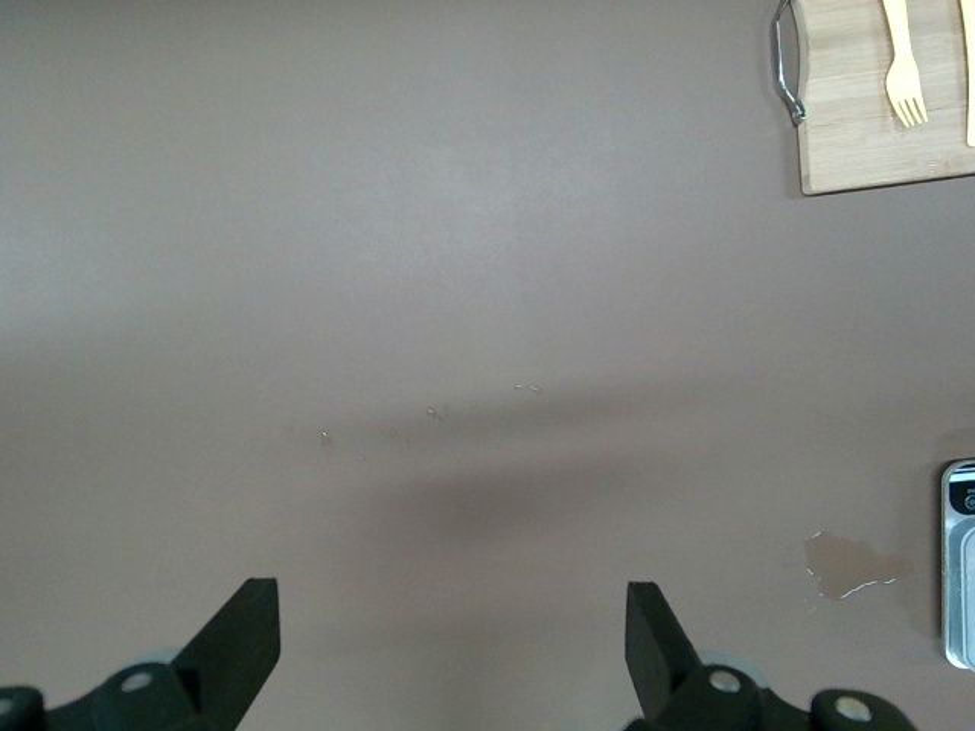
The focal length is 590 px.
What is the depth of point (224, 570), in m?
0.575
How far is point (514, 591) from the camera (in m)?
0.572
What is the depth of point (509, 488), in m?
0.557
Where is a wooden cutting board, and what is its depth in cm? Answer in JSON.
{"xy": [855, 145], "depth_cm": 50.2}
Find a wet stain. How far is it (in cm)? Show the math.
Location: (844, 564)
Endpoints: (807, 559), (893, 582)
Apparent span = √((893 - 807)² + (582 - 559)²) = 89 px
True span ≈ 8.8 cm
Distance from the camera = focal length × true span / apparent span = 590 × 8.8 / 89 = 58.3 cm
